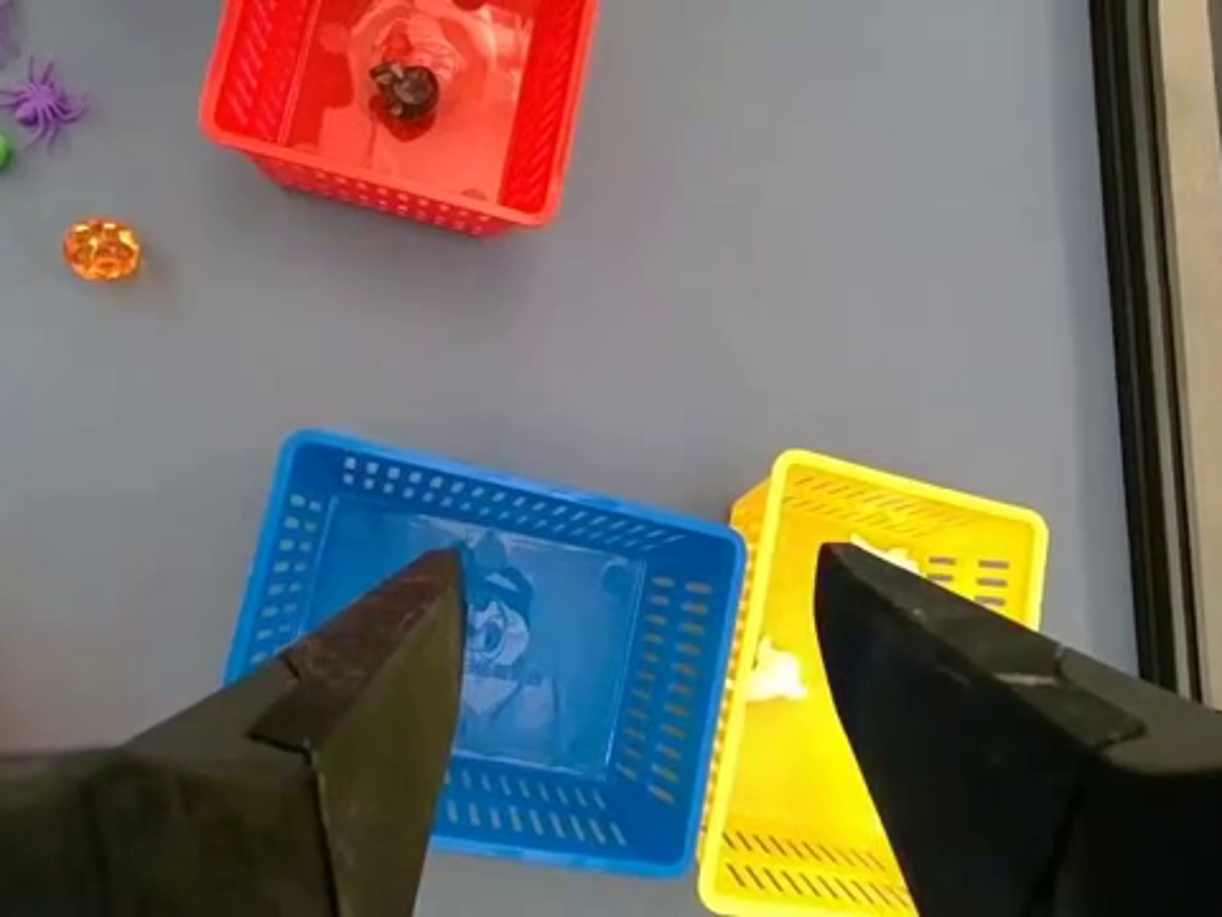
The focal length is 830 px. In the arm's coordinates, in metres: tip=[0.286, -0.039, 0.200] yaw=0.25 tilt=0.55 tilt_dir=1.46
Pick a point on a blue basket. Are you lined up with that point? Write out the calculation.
Blue basket: pixel (487, 648)
Where the gripper would land: (468, 586)
Offset right in the picture ≈ 0.008 m
Offset up in the picture ≈ -0.023 m
Picture right, in the arm's axes = (cos(yaw), sin(yaw)) = (cos(0.25), sin(0.25)) = (0.969, 0.247)
Picture up, in the arm's axes = (-sin(yaw), cos(yaw)) = (-0.247, 0.969)
Move = offset right * picture right + offset up * picture up = 0.008 * (0.969, 0.247) + (-0.023) * (-0.247, 0.969) = (0.013, -0.020) m
Target = tip + move = (0.286, -0.039) + (0.013, -0.020) = (0.299, -0.059) m
Length of the move = sqrt(0.013^2 + (-0.020)^2) = 0.024 m
Lined up (within 0.02 m)? 0.024 >= 0.02, so no
